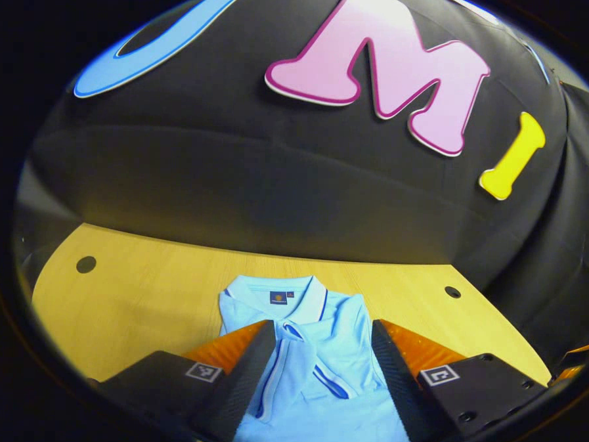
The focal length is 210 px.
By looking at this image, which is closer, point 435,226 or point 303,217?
point 303,217

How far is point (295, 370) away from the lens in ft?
0.61

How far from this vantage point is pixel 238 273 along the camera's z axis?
13.68 inches

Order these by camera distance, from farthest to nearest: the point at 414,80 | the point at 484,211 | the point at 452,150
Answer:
the point at 484,211 > the point at 452,150 > the point at 414,80

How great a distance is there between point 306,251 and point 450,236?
1.152ft

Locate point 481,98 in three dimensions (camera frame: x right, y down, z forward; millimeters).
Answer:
(321, -271, 203)

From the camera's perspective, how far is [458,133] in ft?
0.82

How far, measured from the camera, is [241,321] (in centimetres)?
24.7

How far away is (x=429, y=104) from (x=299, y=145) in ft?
0.68

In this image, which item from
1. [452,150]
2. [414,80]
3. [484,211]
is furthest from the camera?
[484,211]

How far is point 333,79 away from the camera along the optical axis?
19.8cm

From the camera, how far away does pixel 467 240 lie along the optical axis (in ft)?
1.43

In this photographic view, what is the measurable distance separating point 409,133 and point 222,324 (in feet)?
1.32

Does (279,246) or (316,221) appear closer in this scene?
(316,221)

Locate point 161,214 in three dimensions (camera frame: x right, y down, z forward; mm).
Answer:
(-236, -16, 318)

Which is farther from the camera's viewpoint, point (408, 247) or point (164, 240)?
point (408, 247)

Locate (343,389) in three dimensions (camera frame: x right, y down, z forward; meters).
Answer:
(0.043, 0.217, 0.163)

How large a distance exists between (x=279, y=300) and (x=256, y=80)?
13.34 inches

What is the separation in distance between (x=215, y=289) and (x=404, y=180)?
1.180ft

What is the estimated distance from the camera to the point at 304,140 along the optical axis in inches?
9.91

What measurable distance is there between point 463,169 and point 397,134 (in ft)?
0.60

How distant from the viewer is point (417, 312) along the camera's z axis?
0.31 meters

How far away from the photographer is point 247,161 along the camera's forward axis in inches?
10.46
